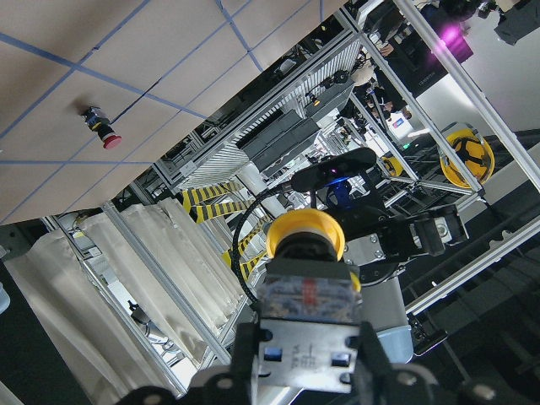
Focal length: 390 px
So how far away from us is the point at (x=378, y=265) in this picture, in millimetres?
287 millimetres
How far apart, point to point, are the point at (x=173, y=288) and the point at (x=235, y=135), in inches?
32.5 inches
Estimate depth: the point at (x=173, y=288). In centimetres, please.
146.8 centimetres
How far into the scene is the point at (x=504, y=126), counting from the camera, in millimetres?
1173 millimetres
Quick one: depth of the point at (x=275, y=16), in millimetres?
949 millimetres
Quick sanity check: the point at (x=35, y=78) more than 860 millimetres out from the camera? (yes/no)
No
